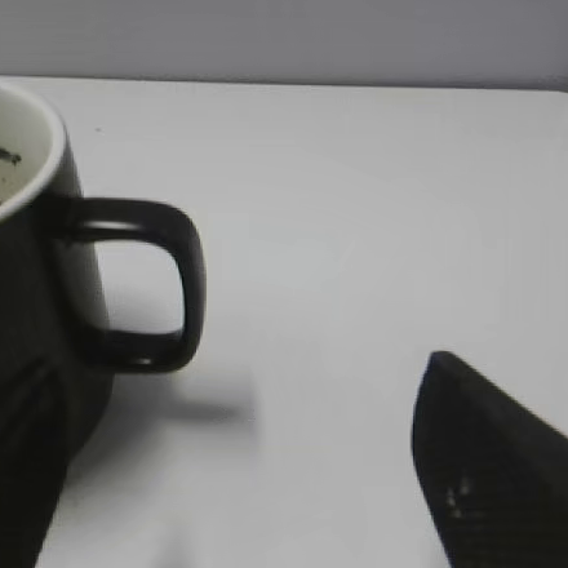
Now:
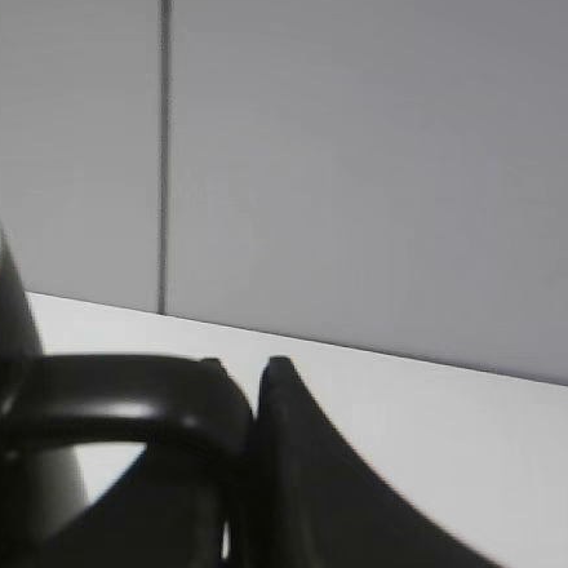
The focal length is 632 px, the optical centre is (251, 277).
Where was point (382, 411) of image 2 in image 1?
[146, 126]
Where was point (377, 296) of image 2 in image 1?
[134, 17]
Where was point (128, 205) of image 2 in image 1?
out of view
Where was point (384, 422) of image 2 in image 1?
[147, 135]
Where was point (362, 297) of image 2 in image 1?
[119, 22]
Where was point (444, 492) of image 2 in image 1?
[204, 180]
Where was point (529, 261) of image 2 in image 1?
out of view
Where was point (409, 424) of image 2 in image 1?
[173, 132]
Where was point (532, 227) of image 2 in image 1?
out of view
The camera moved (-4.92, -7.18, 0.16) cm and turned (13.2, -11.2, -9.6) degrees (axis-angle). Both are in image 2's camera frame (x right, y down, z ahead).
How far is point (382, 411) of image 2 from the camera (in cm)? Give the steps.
Match in image 1: (146, 126)
Lens distortion: small
Corrected for the turn = (146, 126) rotated by (-13.2, 11.2, 9.6) degrees = (285, 270)
Shift in y = 270 - 411 = -141 px
Pixels from centre = 270 - 277 = -7 px
Depth = (focal length * move down - pixels from centre * move ahead) / shift = (632 * (-7.18) - (-7) * 0.16) / (-141) = (-4537.76 - (-1.12)) / (-141) = -4536.64 / (-141) = 32.2 cm
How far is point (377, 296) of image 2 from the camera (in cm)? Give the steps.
Match in image 1: (134, 17)
Lens distortion: small
Corrected for the turn = (134, 17) rotated by (-13.2, 11.2, 9.6) degrees = (292, 172)
Shift in y = 172 - 296 = -124 px
Pixels from centre = 172 - 277 = -105 px
Depth = (focal length * move down - pixels from centre * move ahead) / shift = (632 * (-7.18) - (-105) * 0.16) / (-124) = (-4537.76 - (-16.8)) / (-124) = -4520.96 / (-124) = 36.5 cm
